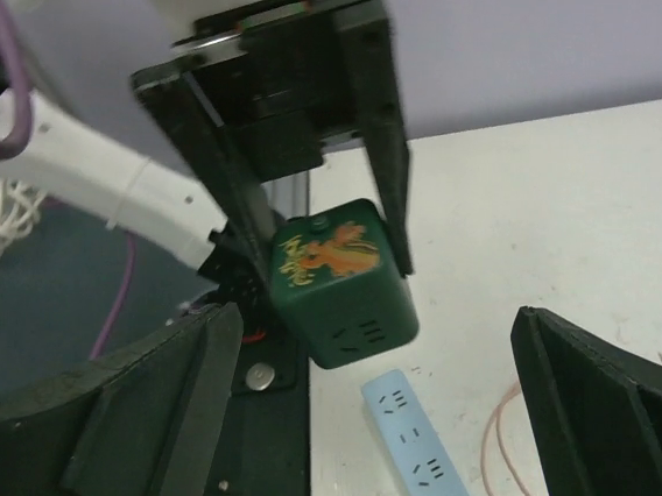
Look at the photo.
- Suppose a person claims the blue power strip is closer to the lens than the green plug cube located at (339, 291). Is that person wrong or right?
- wrong
- Are both of these false from the camera's view: 'the blue power strip is right of the gripper' and 'the gripper is left of the blue power strip'?
- no
- If I push the blue power strip from its right side, will it move toward the centre or away from the centre of the photo?
- toward the centre
- If a fog effect that thickens with distance were added to this image, which of the blue power strip or the green plug cube located at (339, 291) would stay more clearly visible?
- the green plug cube
